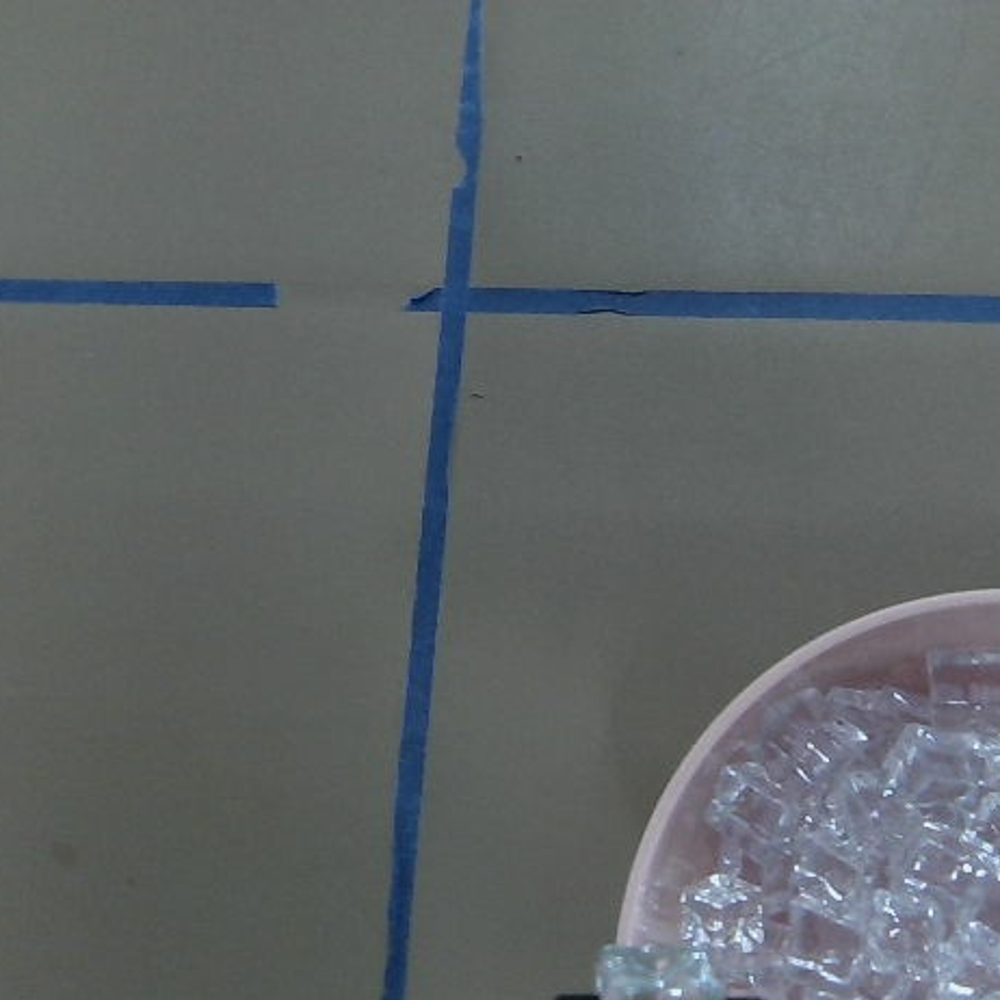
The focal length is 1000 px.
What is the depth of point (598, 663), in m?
0.360
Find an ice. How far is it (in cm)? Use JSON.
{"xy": [656, 990], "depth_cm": 14.7}
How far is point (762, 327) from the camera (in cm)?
37.1
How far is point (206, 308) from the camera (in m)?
0.400
